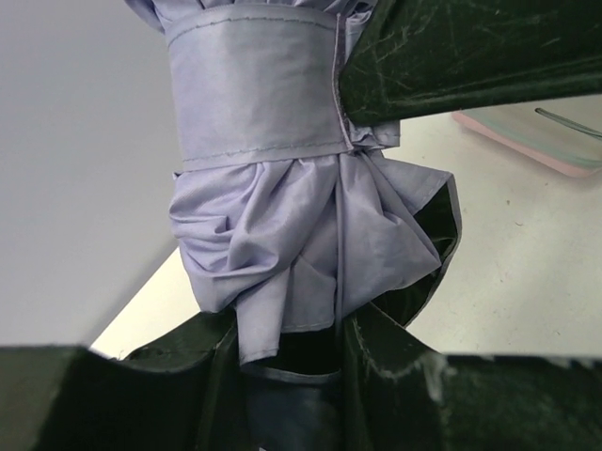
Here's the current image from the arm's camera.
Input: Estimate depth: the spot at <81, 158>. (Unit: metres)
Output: Roughly 0.509 metres.
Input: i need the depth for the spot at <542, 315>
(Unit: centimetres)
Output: About 37.5 centimetres.
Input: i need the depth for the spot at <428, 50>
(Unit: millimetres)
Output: Somewhere near 74 millimetres.
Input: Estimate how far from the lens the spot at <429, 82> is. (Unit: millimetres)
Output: I'd estimate 76 millimetres.
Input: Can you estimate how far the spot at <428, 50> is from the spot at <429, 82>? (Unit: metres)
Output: Around 0.006 metres.
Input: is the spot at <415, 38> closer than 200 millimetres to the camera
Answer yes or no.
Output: yes
